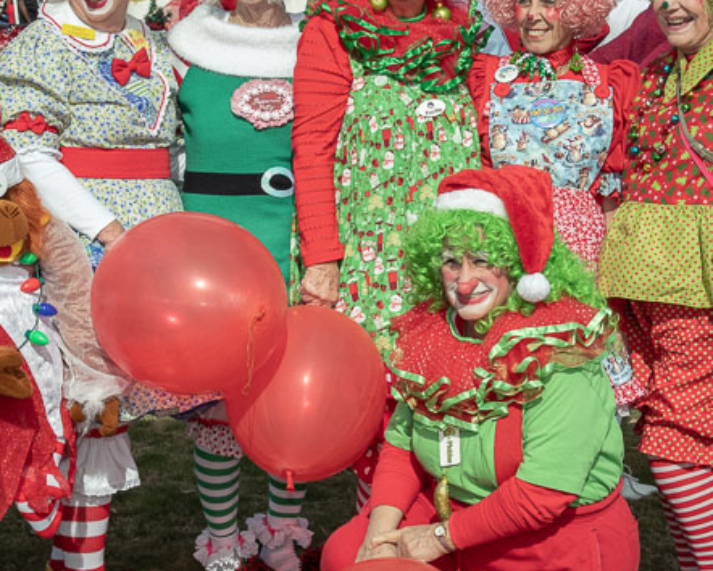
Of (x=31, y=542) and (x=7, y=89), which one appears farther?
(x=31, y=542)

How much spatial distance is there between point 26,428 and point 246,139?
3.66 ft

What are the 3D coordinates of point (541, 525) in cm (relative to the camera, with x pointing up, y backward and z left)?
(-58, -316, -44)

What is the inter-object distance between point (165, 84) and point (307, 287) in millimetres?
807

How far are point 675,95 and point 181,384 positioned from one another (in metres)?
1.68

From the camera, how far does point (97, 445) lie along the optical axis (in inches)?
156

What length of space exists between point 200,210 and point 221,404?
629 mm

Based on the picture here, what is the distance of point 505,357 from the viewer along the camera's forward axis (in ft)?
10.4

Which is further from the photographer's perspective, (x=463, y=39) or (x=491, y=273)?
(x=463, y=39)

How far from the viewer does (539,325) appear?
10.4 ft

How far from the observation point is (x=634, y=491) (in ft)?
17.6

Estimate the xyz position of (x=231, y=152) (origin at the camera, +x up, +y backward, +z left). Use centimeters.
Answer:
(42, -395, 39)

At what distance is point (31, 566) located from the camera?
457 cm

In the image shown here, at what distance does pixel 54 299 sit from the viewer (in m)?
3.65

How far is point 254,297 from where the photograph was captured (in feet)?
10.3

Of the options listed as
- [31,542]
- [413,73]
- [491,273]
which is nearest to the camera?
[491,273]

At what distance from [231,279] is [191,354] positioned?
8.2 inches

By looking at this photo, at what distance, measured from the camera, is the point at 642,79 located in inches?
156

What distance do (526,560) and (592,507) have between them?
0.71 feet

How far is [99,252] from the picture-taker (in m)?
3.70

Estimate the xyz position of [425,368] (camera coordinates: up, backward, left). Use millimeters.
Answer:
(-211, -3273, -172)

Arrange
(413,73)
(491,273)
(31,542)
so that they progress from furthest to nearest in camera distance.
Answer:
1. (31,542)
2. (413,73)
3. (491,273)
